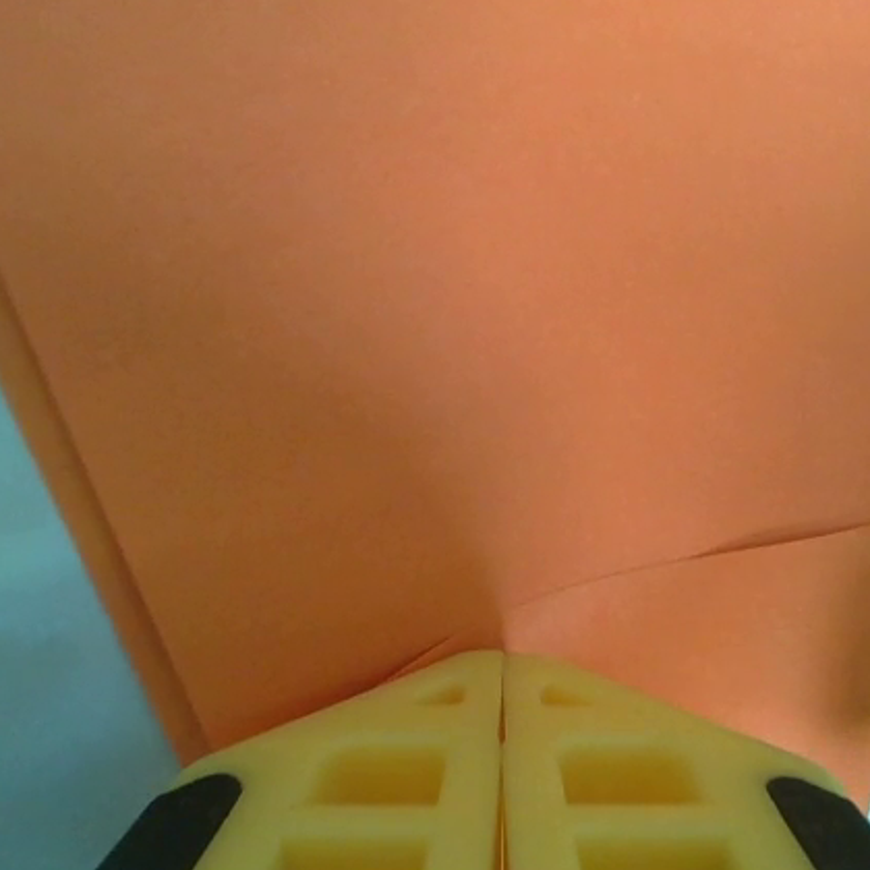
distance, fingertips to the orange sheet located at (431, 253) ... 5 centimetres.
